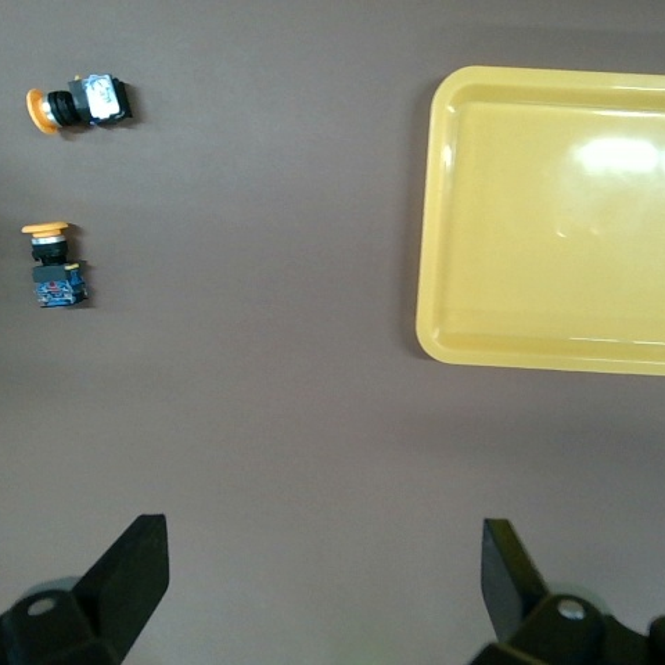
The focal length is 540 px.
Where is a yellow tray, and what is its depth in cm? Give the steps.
Location: (613, 214)
Opposite edges: (604, 370), (620, 74)
Size in pixels = sqrt((620 - 604)**2 + (370 - 74)**2) = 296 px
Real size ~ 26.5 cm
Depth = focal length * real size / size in pixels = 540 * 26.5 / 296 = 48.3 cm
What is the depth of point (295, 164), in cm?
50.2
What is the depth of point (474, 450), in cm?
56.6
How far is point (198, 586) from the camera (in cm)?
61.7
